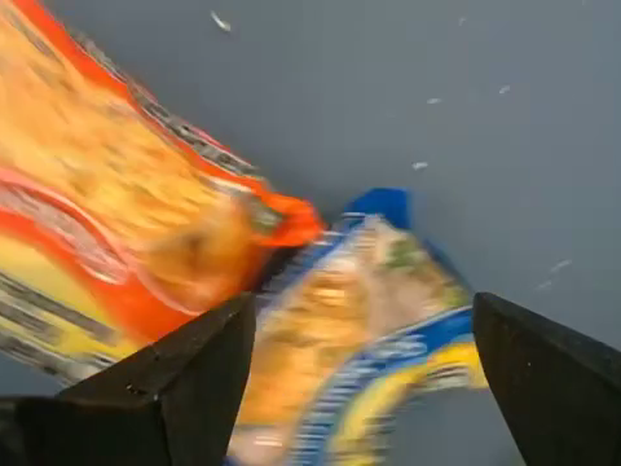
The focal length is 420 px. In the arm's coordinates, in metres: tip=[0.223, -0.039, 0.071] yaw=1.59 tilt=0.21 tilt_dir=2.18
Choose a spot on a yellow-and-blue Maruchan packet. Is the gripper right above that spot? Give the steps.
Yellow-and-blue Maruchan packet: at (362, 298)
Spot straight below the gripper: (338, 269)
Gap right in the image: about 0.008 m
Gap up in the image: about -0.011 m
Image right, in the arm's axes = (cos(yaw), sin(yaw)) = (cos(1.59), sin(1.59)) = (-0.019, 1.000)
Image up, in the arm's axes = (-sin(yaw), cos(yaw)) = (-1.000, -0.019)
Move = gap right * image right + gap up * image up = 0.008 * (-0.019, 1.000) + (-0.011) * (-1.000, -0.019) = (0.011, 0.008) m
Target = tip + move = (0.223, -0.039) + (0.011, 0.008) = (0.234, -0.031) m
Distance to move = sqrt(0.011^2 + 0.008^2) = 0.014 m
Lined up (within 0.02 m)? 0.014 < 0.02, so yes
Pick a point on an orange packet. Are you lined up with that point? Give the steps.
Orange packet: at (78, 194)
Spot straight below the gripper: (338, 269)
Gap right in the image: about -0.078 m
Gap up in the image: about 0.028 m
Image right, in the arm's axes = (cos(yaw), sin(yaw)) = (cos(1.59), sin(1.59)) = (-0.019, 1.000)
Image up, in the arm's axes = (-sin(yaw), cos(yaw)) = (-1.000, -0.019)
Move = gap right * image right + gap up * image up = -0.078 * (-0.019, 1.000) + 0.028 * (-1.000, -0.019) = (-0.027, -0.079) m
Target = tip + move = (0.223, -0.039) + (-0.027, -0.079) = (0.196, -0.118) m
Distance to move = sqrt((-0.027)^2 + (-0.079)^2) = 0.083 m
Lined up (within 0.02 m)? 0.083 >= 0.02, so no
